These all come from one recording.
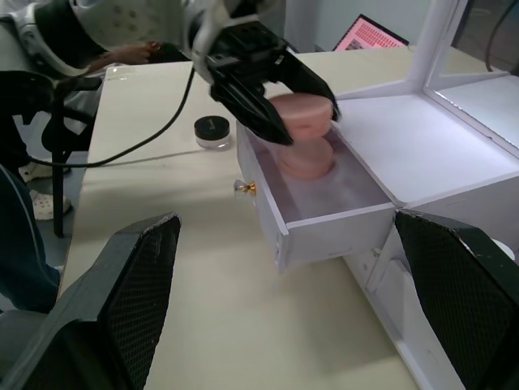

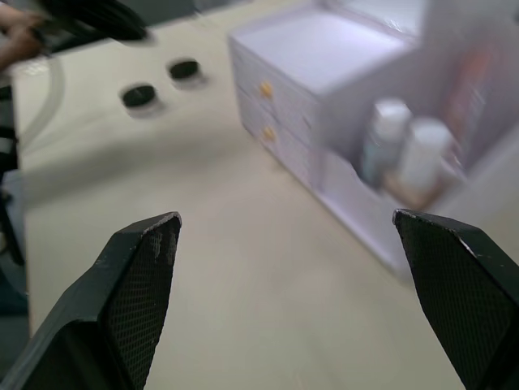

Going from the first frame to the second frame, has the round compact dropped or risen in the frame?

risen

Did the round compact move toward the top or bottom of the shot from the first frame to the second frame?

top

